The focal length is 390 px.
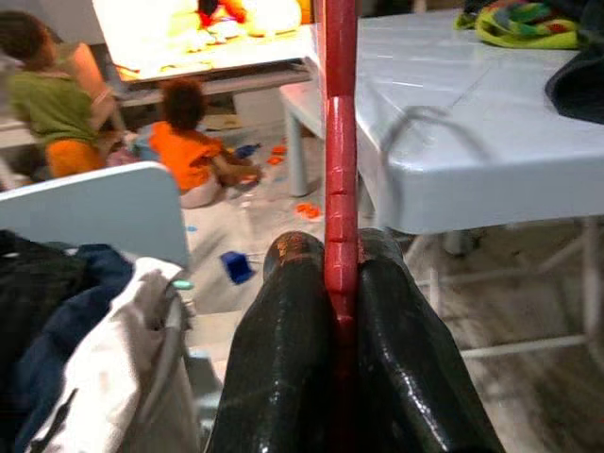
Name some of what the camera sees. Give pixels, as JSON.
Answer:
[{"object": "thin red hanger bar", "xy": [340, 122]}]

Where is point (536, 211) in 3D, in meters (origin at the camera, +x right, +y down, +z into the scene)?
(0.142, -0.008, 0.232)

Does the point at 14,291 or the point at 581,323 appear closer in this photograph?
the point at 14,291

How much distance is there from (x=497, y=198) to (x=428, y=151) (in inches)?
1.96

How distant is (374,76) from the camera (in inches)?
15.81

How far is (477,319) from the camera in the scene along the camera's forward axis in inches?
41.48

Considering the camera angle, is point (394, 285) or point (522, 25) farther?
point (522, 25)

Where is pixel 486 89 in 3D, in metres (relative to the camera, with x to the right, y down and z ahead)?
(0.160, -0.119, 0.334)

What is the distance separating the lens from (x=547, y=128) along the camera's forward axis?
0.830ft

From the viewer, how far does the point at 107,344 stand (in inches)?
10.87

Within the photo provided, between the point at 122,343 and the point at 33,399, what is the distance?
68 mm

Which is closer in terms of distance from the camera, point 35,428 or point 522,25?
point 35,428

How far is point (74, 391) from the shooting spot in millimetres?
261

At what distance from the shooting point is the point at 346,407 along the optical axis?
6.7 centimetres

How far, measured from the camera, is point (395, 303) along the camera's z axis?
0.211 ft

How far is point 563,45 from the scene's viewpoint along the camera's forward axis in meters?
0.431

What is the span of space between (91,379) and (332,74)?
273mm

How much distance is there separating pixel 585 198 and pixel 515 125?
0.066 metres
